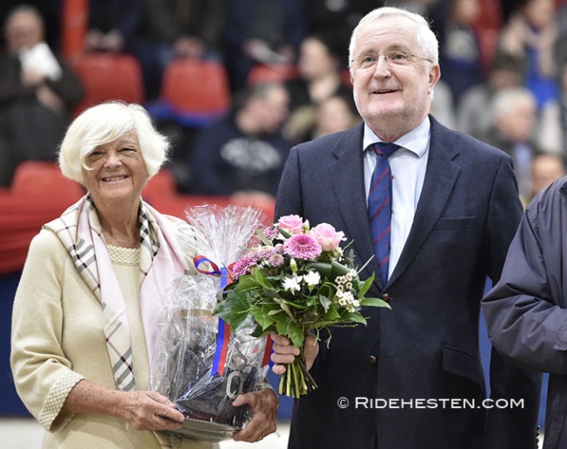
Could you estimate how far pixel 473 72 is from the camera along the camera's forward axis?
56.5 feet

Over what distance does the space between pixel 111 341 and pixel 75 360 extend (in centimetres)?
12

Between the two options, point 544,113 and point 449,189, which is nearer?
point 449,189

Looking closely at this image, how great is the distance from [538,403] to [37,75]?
9.14 meters

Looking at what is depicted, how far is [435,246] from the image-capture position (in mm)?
5906

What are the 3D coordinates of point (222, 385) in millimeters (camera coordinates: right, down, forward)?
(-170, 445, 5551)

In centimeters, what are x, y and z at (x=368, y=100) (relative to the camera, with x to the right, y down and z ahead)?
(26, -37, 604)

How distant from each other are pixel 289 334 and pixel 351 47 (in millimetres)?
1268

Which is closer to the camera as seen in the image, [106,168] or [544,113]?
[106,168]

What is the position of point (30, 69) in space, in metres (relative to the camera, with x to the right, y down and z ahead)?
(-1.85, -1.13, 14.69)

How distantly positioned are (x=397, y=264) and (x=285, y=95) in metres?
9.80

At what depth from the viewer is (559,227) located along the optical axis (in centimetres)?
531

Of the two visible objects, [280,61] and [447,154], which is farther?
[280,61]

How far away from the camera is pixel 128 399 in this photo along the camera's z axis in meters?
5.56

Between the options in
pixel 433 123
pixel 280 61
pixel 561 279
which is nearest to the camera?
pixel 561 279

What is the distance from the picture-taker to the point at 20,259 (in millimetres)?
11250

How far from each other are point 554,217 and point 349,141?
3.64ft

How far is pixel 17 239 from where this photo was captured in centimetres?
1144

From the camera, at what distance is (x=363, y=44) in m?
6.08

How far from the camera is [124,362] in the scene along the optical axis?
18.8 ft

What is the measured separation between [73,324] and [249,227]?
585mm

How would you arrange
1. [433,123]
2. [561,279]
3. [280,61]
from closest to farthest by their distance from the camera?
[561,279]
[433,123]
[280,61]

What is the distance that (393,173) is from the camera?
20.1 ft
